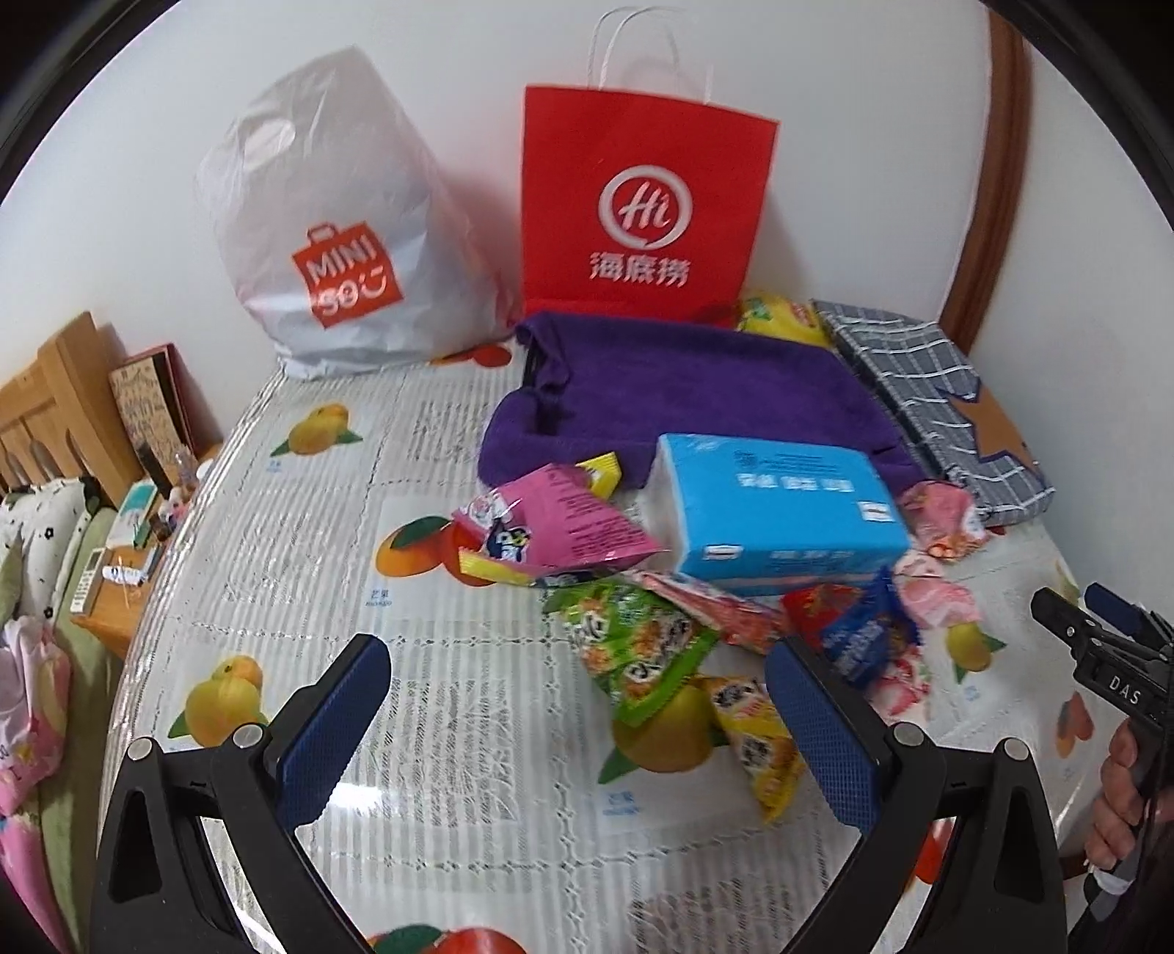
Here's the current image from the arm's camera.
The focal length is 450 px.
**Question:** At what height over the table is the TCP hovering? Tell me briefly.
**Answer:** The drop is 10 cm.

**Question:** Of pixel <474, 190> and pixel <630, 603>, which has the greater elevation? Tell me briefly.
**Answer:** Pixel <474, 190> is higher.

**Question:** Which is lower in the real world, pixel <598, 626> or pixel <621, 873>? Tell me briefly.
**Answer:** Pixel <621, 873> is lower.

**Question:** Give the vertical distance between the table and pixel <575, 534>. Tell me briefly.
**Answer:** Its height is 5 cm.

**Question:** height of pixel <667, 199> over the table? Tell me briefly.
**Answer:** Its height is 16 cm.

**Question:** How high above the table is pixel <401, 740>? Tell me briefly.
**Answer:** Its height is 0 cm.

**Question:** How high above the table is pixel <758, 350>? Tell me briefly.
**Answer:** Its height is 2 cm.

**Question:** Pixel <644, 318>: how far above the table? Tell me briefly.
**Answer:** It's 4 cm up.

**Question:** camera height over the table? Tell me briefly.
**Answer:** It's 22 cm up.

